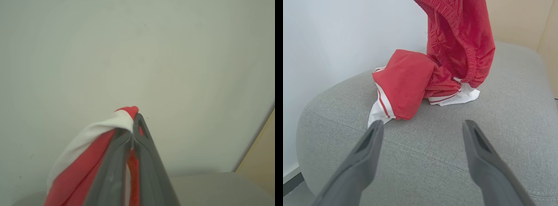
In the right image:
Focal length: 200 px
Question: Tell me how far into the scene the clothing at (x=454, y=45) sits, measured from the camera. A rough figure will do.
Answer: 35 cm.

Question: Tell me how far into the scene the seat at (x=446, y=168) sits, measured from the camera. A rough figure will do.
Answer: 30 cm.

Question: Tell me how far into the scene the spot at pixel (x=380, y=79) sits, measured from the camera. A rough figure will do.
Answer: 35 cm.

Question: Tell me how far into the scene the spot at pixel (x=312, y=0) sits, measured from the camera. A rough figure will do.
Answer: 51 cm.

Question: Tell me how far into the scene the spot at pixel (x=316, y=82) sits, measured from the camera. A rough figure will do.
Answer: 58 cm.

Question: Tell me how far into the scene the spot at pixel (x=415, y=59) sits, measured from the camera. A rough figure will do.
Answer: 35 cm.

